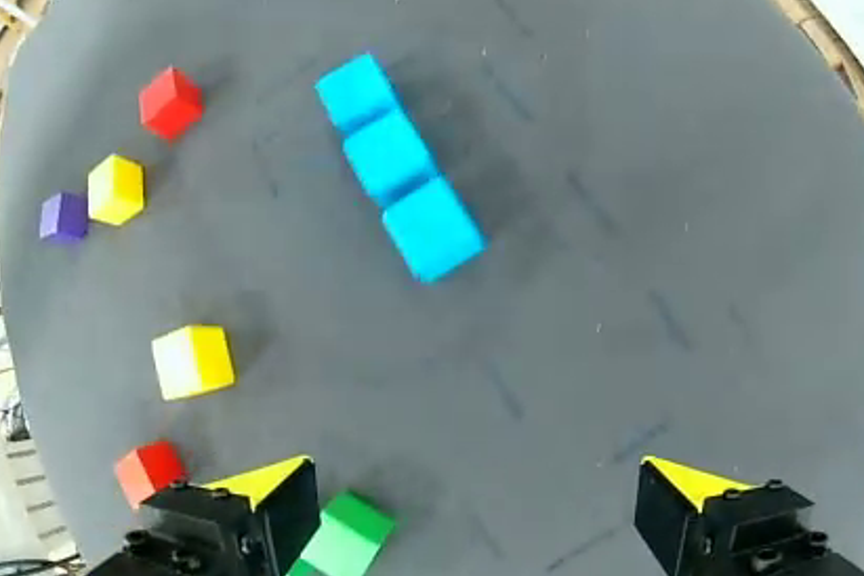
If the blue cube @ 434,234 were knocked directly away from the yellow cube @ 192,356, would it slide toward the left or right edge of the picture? right
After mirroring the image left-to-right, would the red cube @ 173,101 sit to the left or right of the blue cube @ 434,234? right
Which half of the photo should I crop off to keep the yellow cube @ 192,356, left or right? right
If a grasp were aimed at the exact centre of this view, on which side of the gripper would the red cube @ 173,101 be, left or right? left
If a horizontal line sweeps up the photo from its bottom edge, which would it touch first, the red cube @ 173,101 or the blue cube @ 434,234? the blue cube
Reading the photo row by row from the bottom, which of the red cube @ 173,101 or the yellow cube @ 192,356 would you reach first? the yellow cube
